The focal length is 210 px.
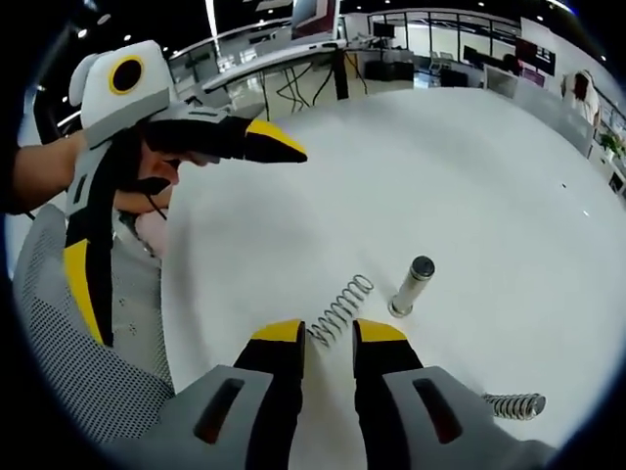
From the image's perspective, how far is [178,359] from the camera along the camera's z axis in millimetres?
113

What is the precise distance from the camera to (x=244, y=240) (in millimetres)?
184

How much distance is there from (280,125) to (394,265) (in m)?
0.34

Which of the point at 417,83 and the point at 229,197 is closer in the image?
the point at 229,197

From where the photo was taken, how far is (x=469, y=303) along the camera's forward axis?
11.8 cm

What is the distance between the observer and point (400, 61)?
127.63 inches

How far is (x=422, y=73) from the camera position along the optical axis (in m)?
3.40

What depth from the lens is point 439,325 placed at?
11.4 cm

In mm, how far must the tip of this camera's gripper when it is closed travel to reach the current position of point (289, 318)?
28

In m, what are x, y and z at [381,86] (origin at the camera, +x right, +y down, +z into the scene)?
(1.190, -2.871, 3.250)

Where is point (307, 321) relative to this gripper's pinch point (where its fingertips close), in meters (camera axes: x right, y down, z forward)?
(-0.014, -0.001, 0.005)

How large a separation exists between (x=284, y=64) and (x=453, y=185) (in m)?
0.33

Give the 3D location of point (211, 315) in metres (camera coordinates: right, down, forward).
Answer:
(-0.087, 0.067, 0.138)

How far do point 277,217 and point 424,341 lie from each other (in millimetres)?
165

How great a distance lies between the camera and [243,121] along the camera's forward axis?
12.5cm

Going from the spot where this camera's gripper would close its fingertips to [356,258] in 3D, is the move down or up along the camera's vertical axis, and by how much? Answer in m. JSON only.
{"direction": "up", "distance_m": 0.041}

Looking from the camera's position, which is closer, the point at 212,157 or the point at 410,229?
the point at 212,157

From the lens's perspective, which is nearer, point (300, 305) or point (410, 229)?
point (300, 305)

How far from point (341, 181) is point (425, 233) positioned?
0.10 m

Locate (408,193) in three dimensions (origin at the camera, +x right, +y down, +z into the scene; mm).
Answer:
(88, -39, 196)

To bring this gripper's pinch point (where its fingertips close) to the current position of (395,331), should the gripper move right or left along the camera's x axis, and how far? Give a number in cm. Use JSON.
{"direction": "right", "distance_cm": 3.0}

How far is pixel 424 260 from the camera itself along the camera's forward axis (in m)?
0.09

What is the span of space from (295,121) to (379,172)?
234mm

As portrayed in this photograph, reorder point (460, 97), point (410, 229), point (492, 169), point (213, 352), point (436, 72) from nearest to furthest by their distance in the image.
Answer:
point (213, 352) < point (410, 229) < point (492, 169) < point (460, 97) < point (436, 72)

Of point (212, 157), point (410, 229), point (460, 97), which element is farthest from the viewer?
point (460, 97)

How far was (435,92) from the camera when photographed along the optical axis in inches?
18.65

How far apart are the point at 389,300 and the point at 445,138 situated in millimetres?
285
